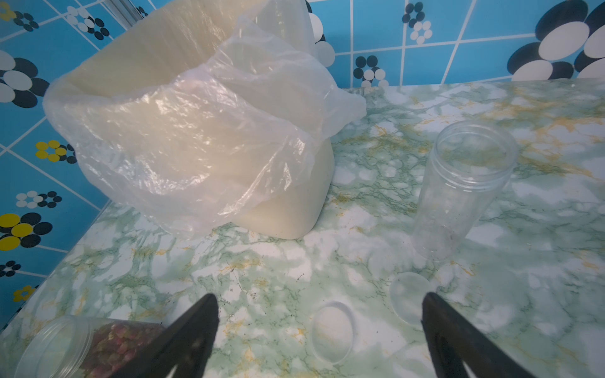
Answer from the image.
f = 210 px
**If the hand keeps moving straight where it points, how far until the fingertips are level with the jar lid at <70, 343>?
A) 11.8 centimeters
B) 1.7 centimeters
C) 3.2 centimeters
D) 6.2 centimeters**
D

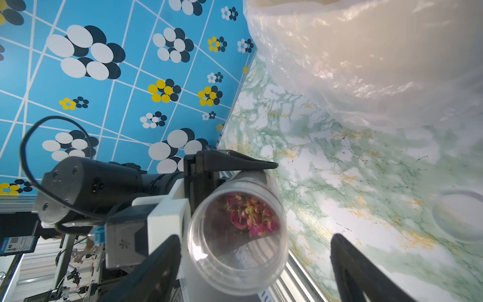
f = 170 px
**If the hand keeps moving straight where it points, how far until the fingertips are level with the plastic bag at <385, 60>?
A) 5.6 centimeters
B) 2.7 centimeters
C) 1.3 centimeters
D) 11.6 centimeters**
A

